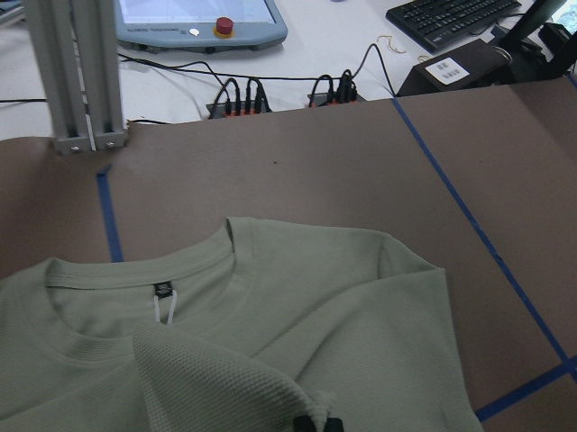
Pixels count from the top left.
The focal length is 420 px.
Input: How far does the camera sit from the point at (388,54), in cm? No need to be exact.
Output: 85 centimeters
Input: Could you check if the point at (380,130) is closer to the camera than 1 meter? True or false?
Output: true
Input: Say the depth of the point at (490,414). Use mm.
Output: 383 millimeters
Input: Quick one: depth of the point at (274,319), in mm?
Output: 382 millimeters
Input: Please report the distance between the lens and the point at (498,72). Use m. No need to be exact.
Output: 0.82 meters
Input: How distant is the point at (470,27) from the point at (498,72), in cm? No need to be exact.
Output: 19 centimeters
